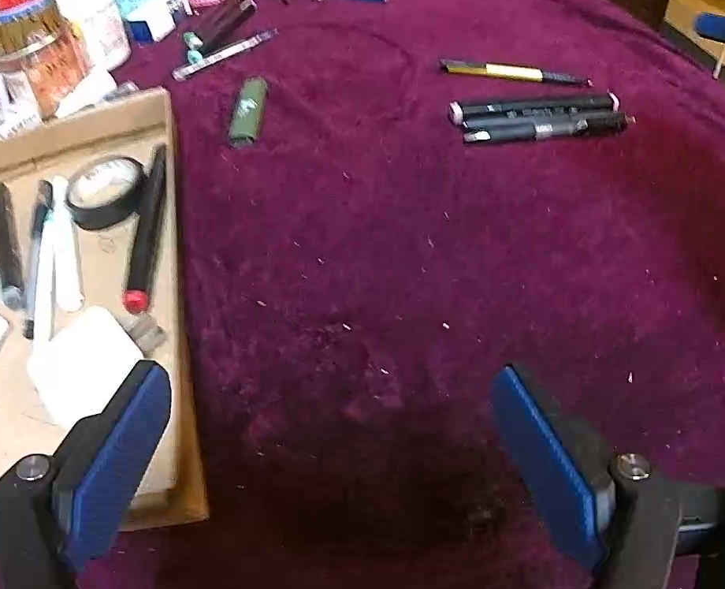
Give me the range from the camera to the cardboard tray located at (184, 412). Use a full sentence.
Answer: The camera is separated from the cardboard tray located at (184, 412) by 7.1 inches.
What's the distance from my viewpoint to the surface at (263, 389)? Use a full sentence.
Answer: The z-distance from the camera to the surface at (263, 389) is 8.6 inches.
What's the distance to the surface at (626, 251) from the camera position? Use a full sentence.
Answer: The distance between the lens and the surface at (626, 251) is 10.1 inches.
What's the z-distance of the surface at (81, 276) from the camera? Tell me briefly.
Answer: The camera depth at the surface at (81, 276) is 9.9 inches.
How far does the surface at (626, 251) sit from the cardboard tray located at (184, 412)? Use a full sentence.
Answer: As the crow flies, the cardboard tray located at (184, 412) to the surface at (626, 251) is 9.8 inches.
